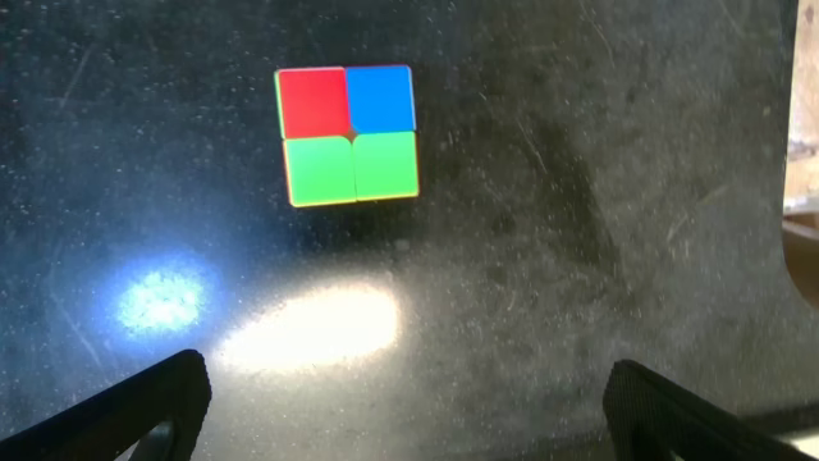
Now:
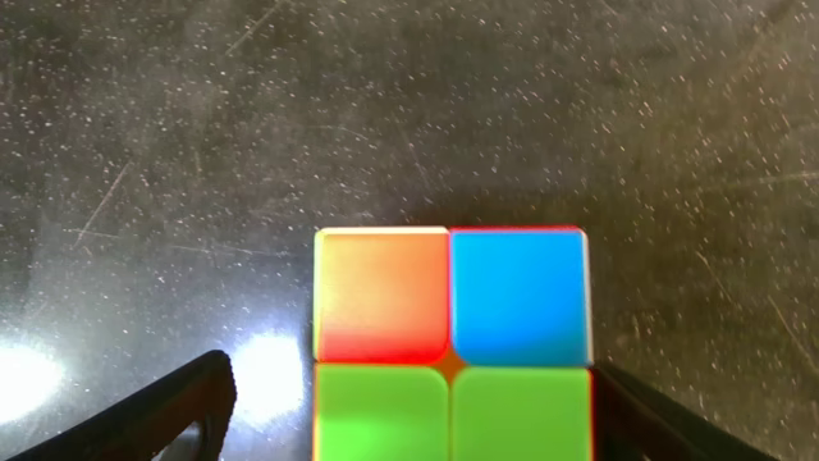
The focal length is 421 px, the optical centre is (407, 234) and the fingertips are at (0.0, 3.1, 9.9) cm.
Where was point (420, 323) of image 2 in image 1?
[334, 115]
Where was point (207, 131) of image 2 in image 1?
[156, 19]
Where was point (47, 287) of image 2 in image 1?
[42, 144]
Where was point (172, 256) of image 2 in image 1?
[145, 115]
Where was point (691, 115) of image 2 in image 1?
[477, 12]
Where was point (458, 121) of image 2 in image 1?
[339, 13]
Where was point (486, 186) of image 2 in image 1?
[361, 58]
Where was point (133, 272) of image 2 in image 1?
[115, 128]
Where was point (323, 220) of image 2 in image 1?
[256, 83]
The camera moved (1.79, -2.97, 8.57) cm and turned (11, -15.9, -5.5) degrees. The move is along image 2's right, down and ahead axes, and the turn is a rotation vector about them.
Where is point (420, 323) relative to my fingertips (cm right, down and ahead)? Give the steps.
In image 1: (334, 115)
Lens distortion: small
Corrected for the turn = (334, 115) rotated by (-11, 15.9, 5.5) degrees = (460, 199)
Disparity in y = 199 - 323 = -124 px
Pixels from centre = 199 - 234 = -35 px
Depth = (focal length * move down - pixels from centre * move ahead) / disparity = (421 * (-2.97) - (-35) * 8.57) / (-124) = (-1250.37 - (-299.95)) / (-124) = -950.42 / (-124) = 7.7 cm
Right of the camera = (x - centre x) * depth / focal length = (420 - 407) * 7.7 / 421 = 0.2 cm
Down from the camera = (y - centre y) * depth / focal length = (323 - 234) * 7.7 / 421 = 1.6 cm
Offset = (right, down, depth) - fingertips = (0.2, 1.6, 7.7) - (0.0, 3.1, 9.9) = (0.2, -1.5, -2.2) cm
Between the fingers? no
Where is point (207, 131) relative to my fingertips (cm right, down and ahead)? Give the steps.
In image 1: (156, 19)
Lens distortion: small
Corrected for the turn = (156, 19) rotated by (-11, 15.9, 5.5) degrees = (321, 115)
Disparity in x = 321 - 207 = 114 px
Pixels from centre = 321 - 407 = -86 px
Depth = (focal length * move right - pixels from centre * move ahead) / disparity = (421 * 1.79 - (-86) * 8.57) / 114 = (753.59 - (-737.02)) / 114 = 1490.61 / 114 = 13.1 cm
Right of the camera = (x - centre x) * depth / focal length = (207 - 407) * 13.1 / 421 = -6.2 cm
Down from the camera = (y - centre y) * depth / focal length = (131 - 234) * 13.1 / 421 = -3.2 cm
Offset = (right, down, depth) - fingertips = (-6.2, -3.2, 13.1) - (0.0, 3.1, 9.9) = (-6.2, -6.3, 3.2) cm
Between the fingers? no
